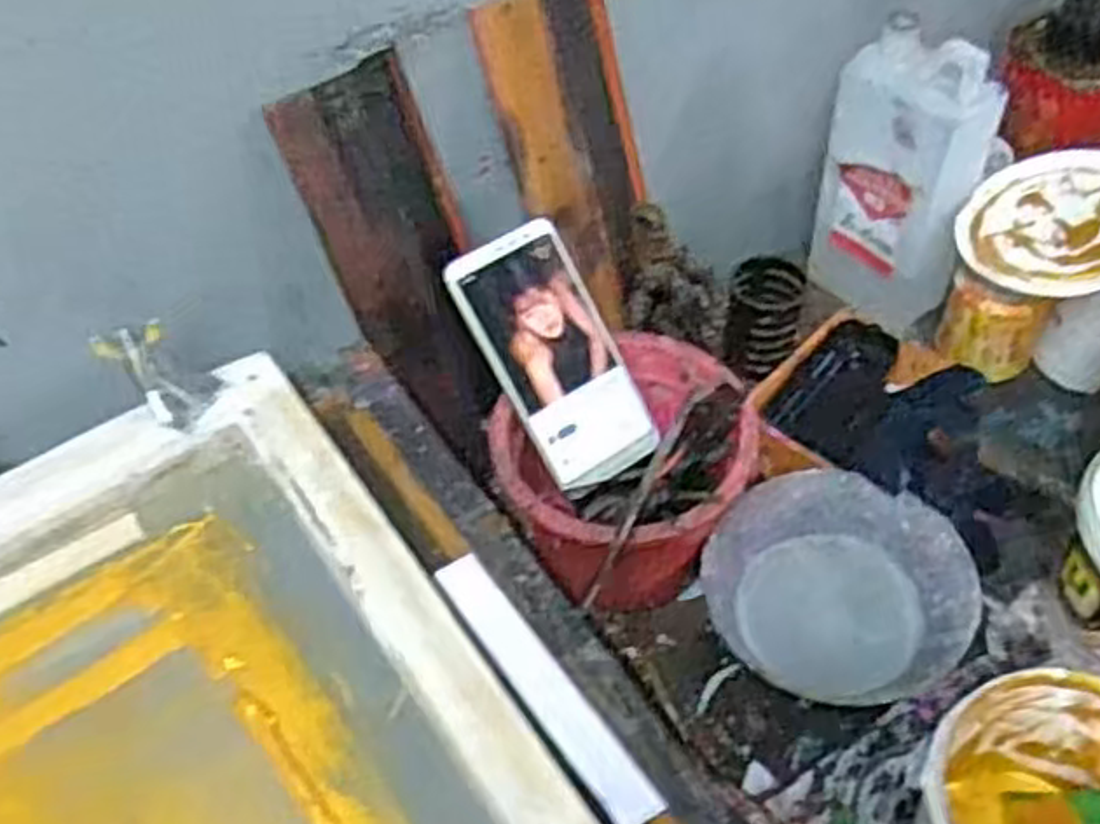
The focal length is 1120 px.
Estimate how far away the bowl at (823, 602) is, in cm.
69.0
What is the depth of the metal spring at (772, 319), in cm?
82.0
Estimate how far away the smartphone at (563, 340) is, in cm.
67.7
